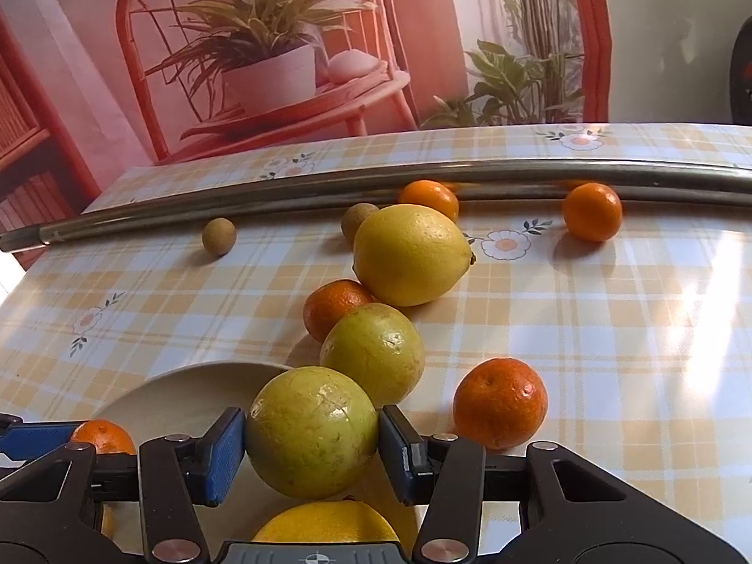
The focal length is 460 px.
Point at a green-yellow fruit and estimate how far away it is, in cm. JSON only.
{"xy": [375, 345], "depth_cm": 19.1}
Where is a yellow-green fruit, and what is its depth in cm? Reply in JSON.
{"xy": [412, 254], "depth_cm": 22.0}
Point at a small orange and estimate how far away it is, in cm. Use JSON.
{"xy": [592, 207], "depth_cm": 22.7}
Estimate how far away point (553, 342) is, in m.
0.207
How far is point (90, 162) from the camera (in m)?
0.620
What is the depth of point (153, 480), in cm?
7.8
